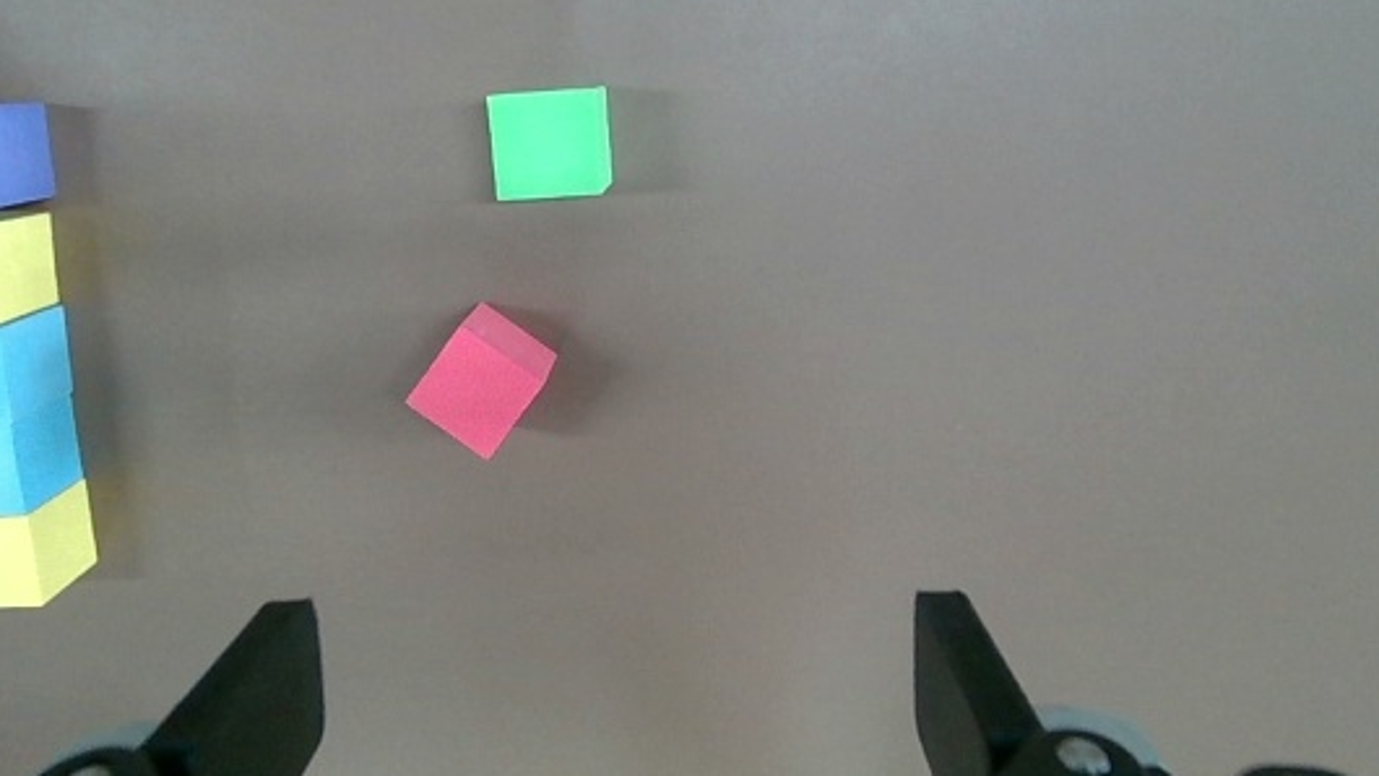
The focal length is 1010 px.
[request] Starting at the yellow block @ (6, 561) and applying the offset to the green cube @ (550, 136) twice, on which side of the green cube @ (550, 136) do you land, right or left?
[reply] right
[request] Should a person facing the camera turn left to look at the yellow block @ (6, 561)?
[reply] no
